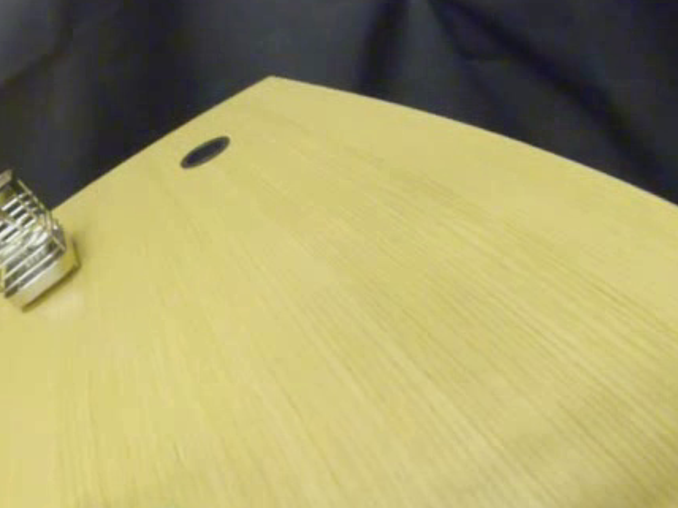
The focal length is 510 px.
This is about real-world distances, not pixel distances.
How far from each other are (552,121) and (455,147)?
0.50 metres

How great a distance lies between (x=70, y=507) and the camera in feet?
0.61

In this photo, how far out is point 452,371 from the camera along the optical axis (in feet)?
0.63

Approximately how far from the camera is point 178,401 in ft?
0.75

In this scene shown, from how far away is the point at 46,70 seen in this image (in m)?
0.62

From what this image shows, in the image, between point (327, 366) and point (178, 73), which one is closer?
point (327, 366)

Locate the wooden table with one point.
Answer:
[453, 356]

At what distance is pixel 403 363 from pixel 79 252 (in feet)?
1.21

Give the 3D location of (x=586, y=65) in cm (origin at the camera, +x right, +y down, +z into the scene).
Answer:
(35.5, -29.5, 58.8)

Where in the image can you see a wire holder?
(11, 238)

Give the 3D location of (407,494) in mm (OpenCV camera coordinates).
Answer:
(28, 90, 153)

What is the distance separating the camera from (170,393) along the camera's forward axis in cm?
23.5

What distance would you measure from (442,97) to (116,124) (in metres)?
0.56

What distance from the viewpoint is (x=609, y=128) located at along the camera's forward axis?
2.080ft

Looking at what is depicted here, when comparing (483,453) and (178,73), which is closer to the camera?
(483,453)

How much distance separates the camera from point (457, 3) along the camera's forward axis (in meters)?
0.71

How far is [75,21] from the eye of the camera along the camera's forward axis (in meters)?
0.61

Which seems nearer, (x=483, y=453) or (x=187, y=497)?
(x=483, y=453)

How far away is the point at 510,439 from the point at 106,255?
371 mm
